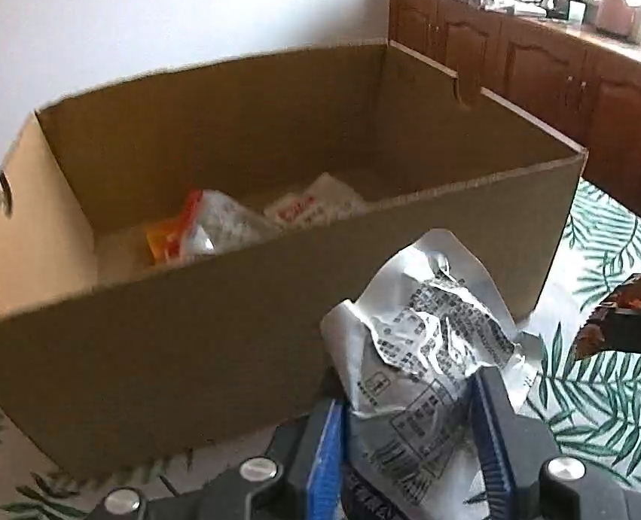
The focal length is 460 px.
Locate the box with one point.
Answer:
(263, 222)

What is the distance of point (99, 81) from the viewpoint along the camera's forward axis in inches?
66.24

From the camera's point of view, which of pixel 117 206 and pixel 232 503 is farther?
pixel 117 206

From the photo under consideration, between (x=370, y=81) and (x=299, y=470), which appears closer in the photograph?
(x=299, y=470)

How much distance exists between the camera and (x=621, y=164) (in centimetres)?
116.9

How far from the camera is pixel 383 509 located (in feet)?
0.344

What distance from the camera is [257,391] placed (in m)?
0.212

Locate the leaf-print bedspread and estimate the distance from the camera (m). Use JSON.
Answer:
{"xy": [639, 425], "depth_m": 0.207}

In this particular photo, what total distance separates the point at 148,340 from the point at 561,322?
250 millimetres

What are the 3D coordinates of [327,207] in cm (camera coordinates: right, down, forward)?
(0.5, -4.2, 37.1)

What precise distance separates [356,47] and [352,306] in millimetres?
306

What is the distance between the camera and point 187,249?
12.40 inches

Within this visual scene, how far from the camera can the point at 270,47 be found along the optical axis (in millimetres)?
1929

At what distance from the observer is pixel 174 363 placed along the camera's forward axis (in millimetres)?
178

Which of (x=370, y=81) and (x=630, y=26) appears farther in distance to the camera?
(x=630, y=26)

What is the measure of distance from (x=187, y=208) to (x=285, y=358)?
188 mm

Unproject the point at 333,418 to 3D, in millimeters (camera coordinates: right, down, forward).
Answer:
(2, 35, 99)

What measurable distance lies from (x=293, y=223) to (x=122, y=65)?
1.750 metres

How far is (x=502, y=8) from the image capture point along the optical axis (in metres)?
1.397
